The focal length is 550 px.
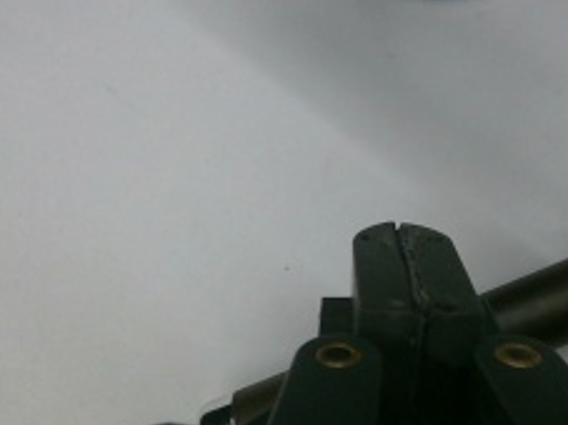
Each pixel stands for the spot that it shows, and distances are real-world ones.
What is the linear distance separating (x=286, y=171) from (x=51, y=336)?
84 mm

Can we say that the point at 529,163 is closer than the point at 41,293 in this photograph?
Yes

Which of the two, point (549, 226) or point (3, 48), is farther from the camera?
point (3, 48)

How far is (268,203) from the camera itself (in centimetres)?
15.9

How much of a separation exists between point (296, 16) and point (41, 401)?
0.137 metres

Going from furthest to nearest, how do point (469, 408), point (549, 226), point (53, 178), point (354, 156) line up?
point (53, 178) > point (354, 156) > point (549, 226) > point (469, 408)

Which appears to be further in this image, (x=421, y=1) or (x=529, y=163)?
(x=421, y=1)

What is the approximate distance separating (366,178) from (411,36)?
0.151 ft

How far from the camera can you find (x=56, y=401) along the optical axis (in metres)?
0.161

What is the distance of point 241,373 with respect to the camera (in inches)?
5.83

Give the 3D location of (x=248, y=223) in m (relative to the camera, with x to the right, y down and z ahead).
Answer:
(-0.009, 0.003, 0.159)

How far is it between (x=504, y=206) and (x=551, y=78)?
39 mm

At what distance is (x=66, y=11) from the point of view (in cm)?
19.9

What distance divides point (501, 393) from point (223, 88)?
0.136 meters

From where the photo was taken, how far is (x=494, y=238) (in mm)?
138

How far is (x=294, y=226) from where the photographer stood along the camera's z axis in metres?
0.155

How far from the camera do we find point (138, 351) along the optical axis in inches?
6.23

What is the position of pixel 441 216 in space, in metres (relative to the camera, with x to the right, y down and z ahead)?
(0.043, 0.001, 0.144)

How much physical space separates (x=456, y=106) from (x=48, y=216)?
0.128 metres

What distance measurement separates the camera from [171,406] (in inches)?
5.96

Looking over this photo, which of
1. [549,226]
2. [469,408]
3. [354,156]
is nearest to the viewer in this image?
[469,408]

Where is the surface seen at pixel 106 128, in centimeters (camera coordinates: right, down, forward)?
(-5.5, -2.6, 18.1)

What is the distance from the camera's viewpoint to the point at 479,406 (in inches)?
2.50
